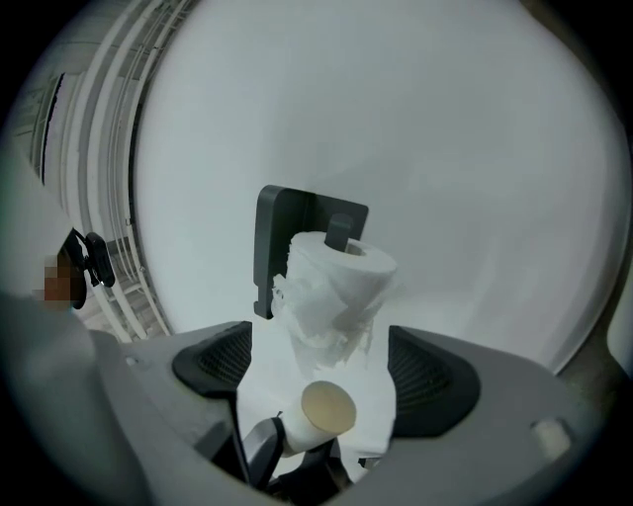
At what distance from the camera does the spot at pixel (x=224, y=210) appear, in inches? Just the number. 12.2
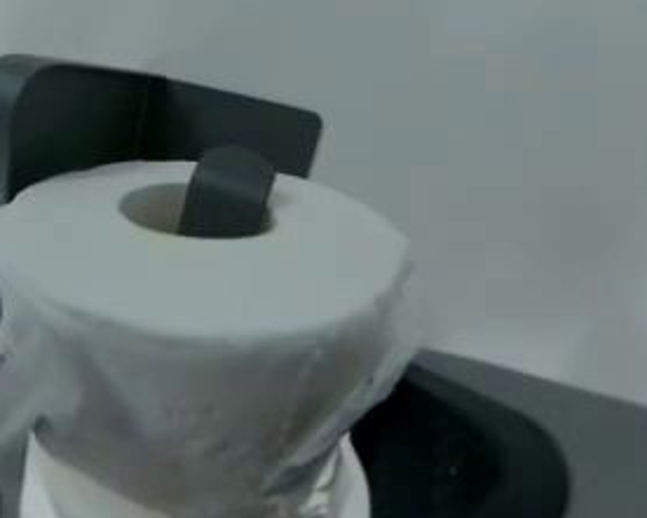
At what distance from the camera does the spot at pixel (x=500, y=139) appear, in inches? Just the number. 6.9
